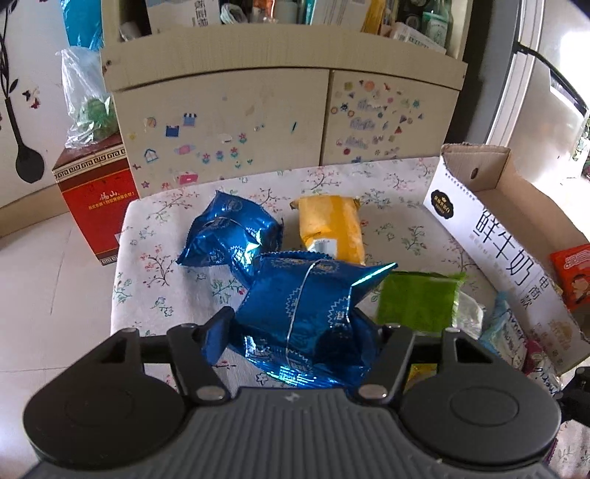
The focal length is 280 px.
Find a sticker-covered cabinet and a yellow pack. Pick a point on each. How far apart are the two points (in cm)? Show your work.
Sticker-covered cabinet: at (228, 121), depth ≈ 30.4 cm
Yellow pack: at (330, 228), depth ≈ 22.5 cm
Difference in the image plane ≈ 17.5 cm
Depth difference = 30.4 − 22.5 = 7.9 cm
Total distance = √(difference in the image plane² + depth difference²) = √(17.5² + 7.9²) = 19.2 cm
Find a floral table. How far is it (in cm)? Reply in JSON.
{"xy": [154, 221], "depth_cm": 29.4}
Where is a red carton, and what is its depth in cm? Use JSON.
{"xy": [96, 199], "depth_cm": 46.2}
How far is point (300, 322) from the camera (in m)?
0.12
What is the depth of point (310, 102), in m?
0.32
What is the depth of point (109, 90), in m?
0.22
